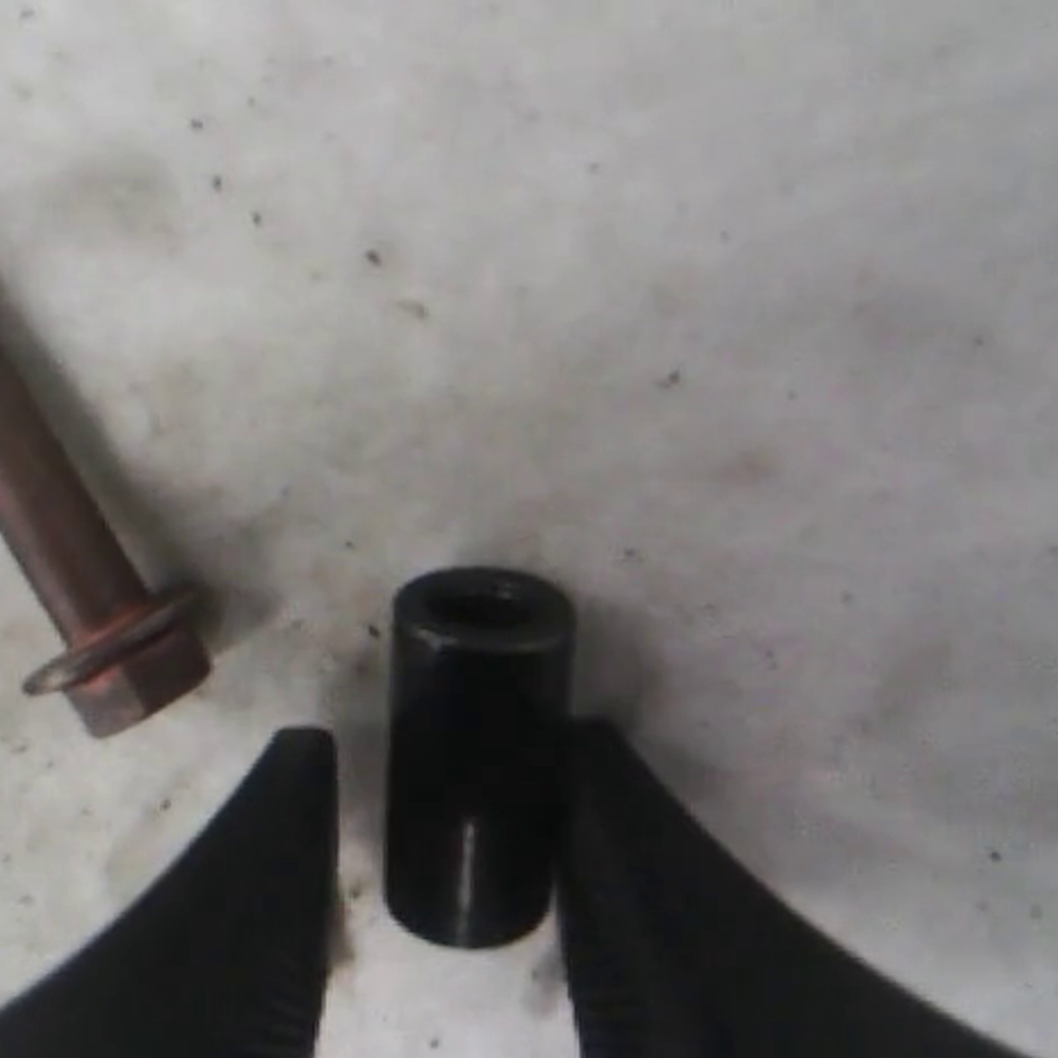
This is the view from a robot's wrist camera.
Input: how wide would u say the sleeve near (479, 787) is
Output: Roughly 0.6 inches.
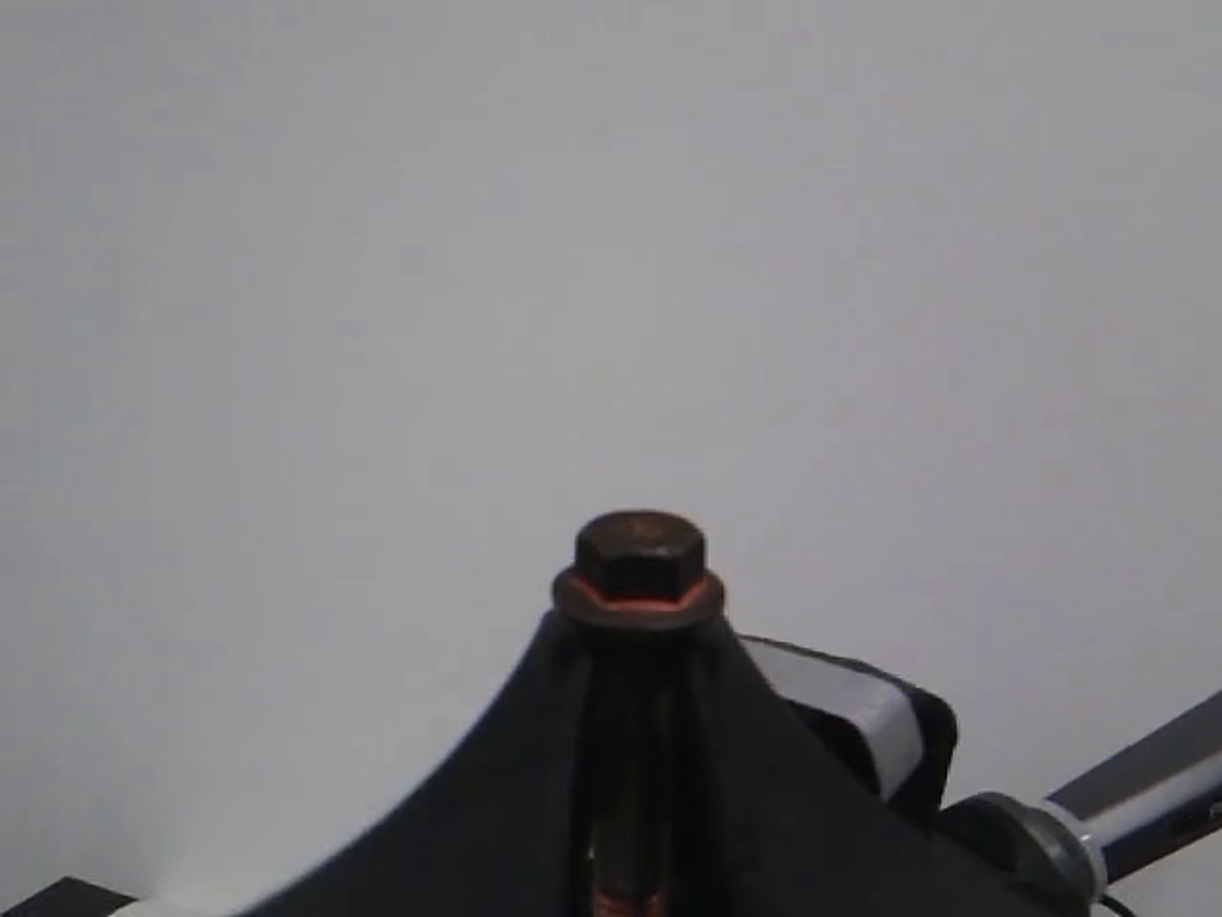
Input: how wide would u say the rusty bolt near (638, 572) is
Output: Roughly 0.6 inches.
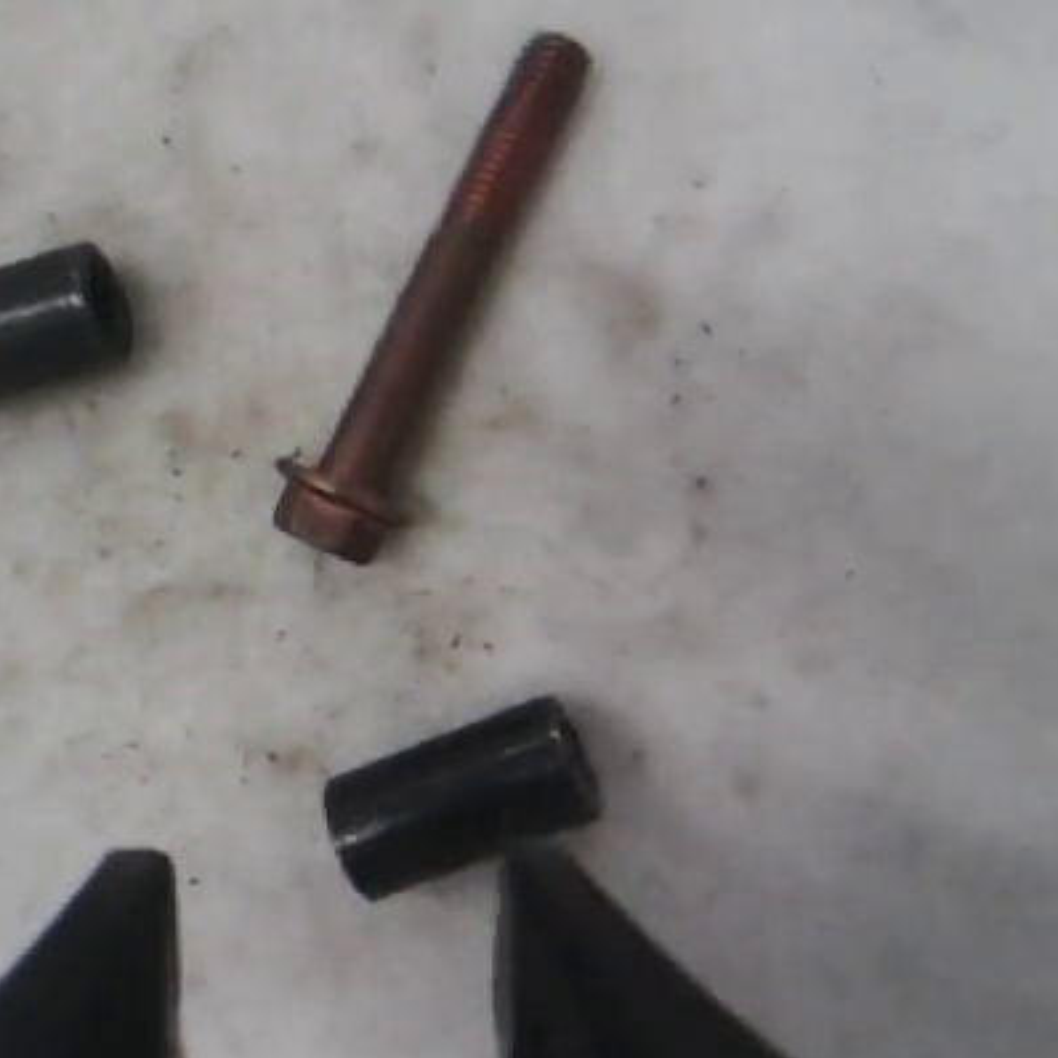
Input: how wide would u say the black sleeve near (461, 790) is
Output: Roughly 0.7 inches.
